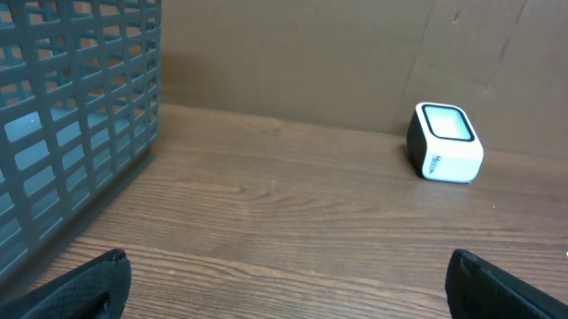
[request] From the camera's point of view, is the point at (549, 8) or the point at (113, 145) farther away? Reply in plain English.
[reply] The point at (549, 8).
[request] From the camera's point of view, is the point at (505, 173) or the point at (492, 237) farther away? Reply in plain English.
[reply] The point at (505, 173).
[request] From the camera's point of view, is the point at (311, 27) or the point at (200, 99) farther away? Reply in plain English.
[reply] The point at (200, 99).
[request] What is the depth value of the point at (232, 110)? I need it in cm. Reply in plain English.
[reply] 64.2 centimeters or so.
